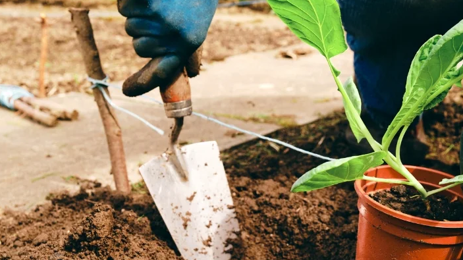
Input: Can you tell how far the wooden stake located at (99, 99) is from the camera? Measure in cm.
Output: Its depth is about 92.5 cm.
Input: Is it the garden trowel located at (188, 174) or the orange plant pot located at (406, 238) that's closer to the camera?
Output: Closer: the orange plant pot
